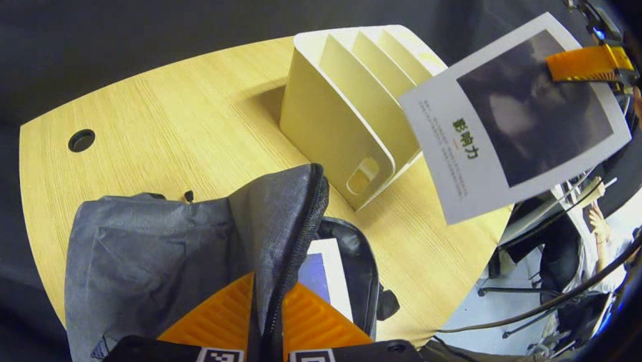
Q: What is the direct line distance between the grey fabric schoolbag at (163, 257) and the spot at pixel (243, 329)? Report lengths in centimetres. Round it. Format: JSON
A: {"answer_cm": 25}
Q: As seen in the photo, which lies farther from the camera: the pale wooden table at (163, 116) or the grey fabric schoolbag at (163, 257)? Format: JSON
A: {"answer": "pale wooden table"}
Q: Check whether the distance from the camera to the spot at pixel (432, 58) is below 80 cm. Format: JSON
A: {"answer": true}
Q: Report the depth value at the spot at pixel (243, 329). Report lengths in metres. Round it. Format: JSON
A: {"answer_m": 0.08}
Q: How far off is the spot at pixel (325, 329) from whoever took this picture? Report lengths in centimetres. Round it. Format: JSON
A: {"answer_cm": 9}
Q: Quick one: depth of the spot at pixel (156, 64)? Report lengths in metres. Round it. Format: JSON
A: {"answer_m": 0.44}
